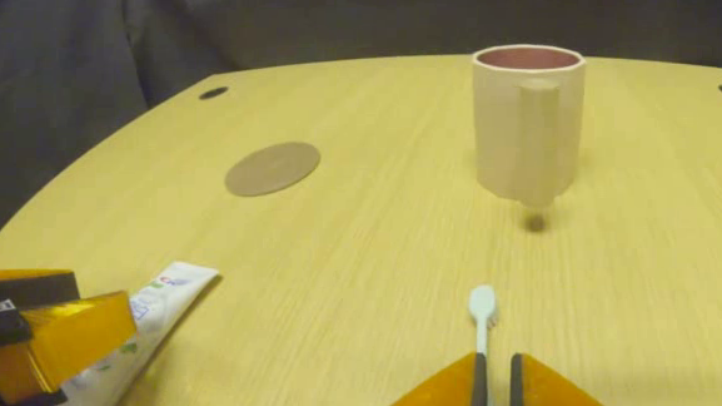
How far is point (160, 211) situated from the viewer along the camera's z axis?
361 mm

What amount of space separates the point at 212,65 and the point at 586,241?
2.978ft

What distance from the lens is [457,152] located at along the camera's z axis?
0.330 meters

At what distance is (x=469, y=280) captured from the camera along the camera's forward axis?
0.688 feet

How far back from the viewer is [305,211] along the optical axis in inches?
12.06

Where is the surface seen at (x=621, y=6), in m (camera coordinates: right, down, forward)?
(0.366, -0.347, 0.444)

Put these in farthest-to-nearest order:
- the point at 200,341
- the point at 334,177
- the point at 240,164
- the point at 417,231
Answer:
the point at 240,164 → the point at 334,177 → the point at 417,231 → the point at 200,341

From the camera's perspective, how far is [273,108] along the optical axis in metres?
0.541

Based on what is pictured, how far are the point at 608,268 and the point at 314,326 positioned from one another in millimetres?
166

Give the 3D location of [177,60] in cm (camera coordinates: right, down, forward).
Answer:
(-50.6, -38.2, 89.1)

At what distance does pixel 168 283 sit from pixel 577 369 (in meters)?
0.247

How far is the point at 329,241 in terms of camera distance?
267 millimetres

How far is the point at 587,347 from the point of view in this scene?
15.2 centimetres

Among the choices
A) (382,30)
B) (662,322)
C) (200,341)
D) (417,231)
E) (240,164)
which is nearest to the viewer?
(662,322)

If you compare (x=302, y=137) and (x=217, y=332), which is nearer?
(x=217, y=332)

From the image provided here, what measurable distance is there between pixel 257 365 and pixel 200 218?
0.179m

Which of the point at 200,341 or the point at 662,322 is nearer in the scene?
the point at 662,322

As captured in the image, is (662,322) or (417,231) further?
(417,231)

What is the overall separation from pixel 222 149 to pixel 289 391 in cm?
34.8

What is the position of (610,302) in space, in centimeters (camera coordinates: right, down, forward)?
(12.1, 6.0, 16.8)

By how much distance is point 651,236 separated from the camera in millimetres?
195

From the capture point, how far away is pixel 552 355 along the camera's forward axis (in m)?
0.155

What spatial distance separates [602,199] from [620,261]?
0.066 metres
